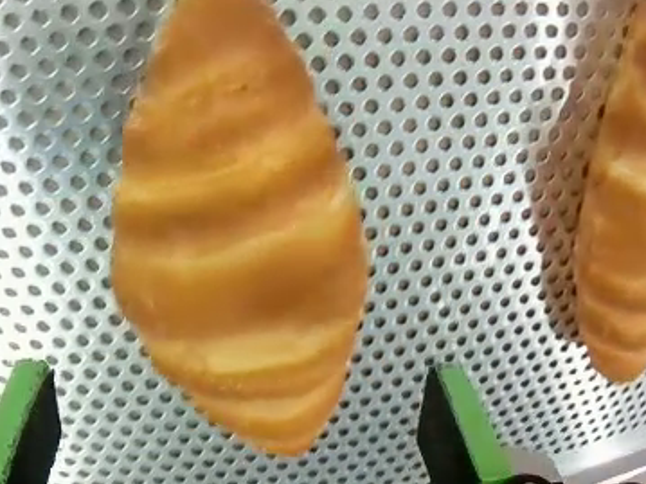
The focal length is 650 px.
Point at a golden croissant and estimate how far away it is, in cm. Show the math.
Pixel: (240, 268)
Opposite edges: (113, 199), (363, 233)
Apparent size = sqrt((363 - 113)**2 + (233 - 199)**2) = 252 px
Physical size ~ 6.4 cm
Depth = focal length * physical size / apparent size = 650 * 6.4 / 252 = 16.5 cm
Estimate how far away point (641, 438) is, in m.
0.272
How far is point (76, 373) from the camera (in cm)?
21.5
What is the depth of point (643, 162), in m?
0.173
